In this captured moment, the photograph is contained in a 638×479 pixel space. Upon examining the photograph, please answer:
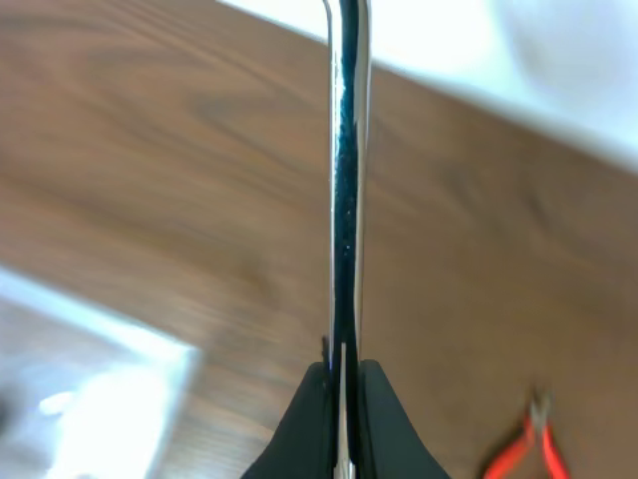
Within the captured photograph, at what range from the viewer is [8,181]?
0.373 metres

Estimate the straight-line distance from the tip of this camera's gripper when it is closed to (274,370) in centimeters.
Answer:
27.5

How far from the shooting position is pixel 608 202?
38.3 cm

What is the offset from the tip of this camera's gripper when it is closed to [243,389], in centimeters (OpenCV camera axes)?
(-6.5, 8.7, 26.0)

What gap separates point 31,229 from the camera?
0.368 meters

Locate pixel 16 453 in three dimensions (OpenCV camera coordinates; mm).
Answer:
(-235, 166, 344)

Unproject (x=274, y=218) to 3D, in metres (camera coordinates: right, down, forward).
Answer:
(-0.038, -0.018, 0.374)

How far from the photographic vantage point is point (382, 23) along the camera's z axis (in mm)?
372

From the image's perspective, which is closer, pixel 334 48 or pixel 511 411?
pixel 511 411

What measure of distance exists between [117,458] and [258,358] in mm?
132

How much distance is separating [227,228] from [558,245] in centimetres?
29.3

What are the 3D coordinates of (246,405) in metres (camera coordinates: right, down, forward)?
(-0.058, 0.134, 0.353)

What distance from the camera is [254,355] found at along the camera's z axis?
358 mm

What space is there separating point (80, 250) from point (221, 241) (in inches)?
4.57

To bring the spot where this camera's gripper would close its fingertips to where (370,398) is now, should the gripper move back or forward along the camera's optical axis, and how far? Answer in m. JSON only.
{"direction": "back", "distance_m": 0.020}

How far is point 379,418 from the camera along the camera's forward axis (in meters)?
0.068

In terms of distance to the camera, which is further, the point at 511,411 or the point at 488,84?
the point at 488,84

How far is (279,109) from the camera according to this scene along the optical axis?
1.272 ft

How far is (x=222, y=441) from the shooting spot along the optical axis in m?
0.349

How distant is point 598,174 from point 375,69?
229mm

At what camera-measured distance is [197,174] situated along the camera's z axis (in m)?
0.378

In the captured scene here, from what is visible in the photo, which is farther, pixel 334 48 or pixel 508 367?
pixel 334 48

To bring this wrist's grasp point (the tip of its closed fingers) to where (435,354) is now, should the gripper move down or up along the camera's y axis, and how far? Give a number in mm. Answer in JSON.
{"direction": "down", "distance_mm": 63}

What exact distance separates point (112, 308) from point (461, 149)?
0.331 metres

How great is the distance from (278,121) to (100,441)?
300 millimetres
